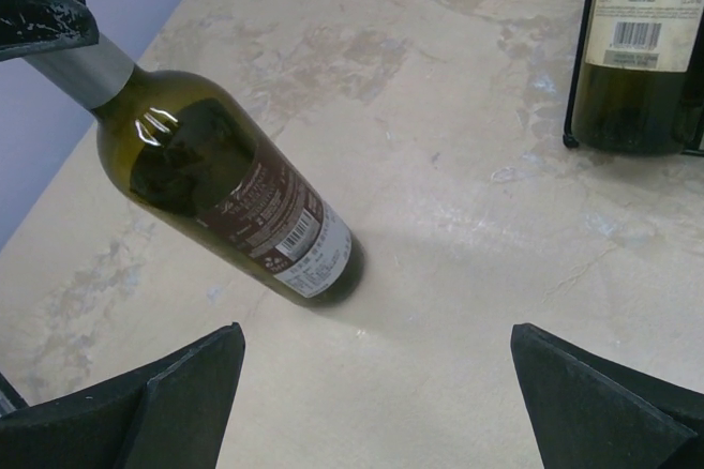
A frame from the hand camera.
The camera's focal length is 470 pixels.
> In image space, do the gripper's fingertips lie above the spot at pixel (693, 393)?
yes
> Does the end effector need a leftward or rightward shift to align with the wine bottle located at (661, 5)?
right
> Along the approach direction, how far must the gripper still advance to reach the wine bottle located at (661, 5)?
175 mm
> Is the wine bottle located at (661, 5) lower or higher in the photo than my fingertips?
higher
